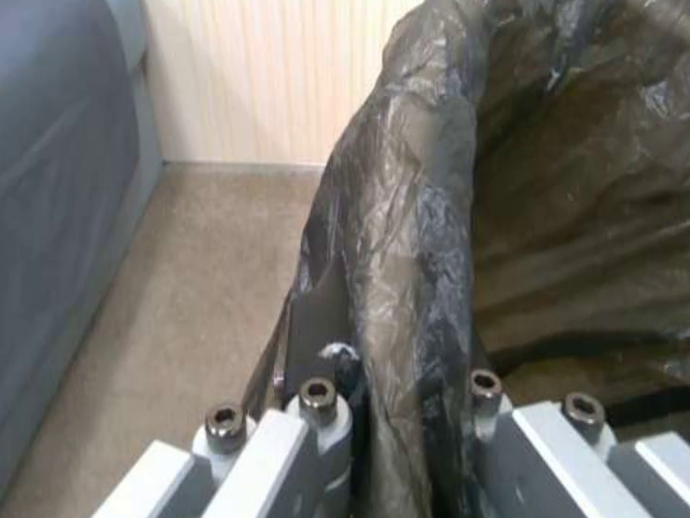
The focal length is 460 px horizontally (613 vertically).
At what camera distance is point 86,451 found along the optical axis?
0.508 m

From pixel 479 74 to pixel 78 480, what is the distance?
1.731ft

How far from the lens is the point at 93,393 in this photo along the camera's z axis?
559mm

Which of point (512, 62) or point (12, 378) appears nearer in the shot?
point (512, 62)

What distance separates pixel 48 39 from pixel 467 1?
1.671 feet

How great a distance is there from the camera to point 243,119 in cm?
82.0

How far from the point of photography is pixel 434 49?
0.501 feet

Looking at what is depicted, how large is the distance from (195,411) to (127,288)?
22.0 centimetres

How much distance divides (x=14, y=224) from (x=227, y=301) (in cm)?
29.1

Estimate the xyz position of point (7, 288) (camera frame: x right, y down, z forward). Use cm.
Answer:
(-31.3, 2.0, 40.3)

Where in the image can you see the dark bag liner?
(414, 256)

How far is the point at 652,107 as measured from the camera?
209 mm

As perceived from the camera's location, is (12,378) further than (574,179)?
Yes

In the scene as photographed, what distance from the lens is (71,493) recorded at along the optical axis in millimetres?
478

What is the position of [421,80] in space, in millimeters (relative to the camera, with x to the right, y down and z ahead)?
(23, -41, 147)

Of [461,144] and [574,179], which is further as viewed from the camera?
[574,179]

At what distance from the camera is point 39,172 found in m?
0.448

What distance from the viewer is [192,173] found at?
0.857 metres
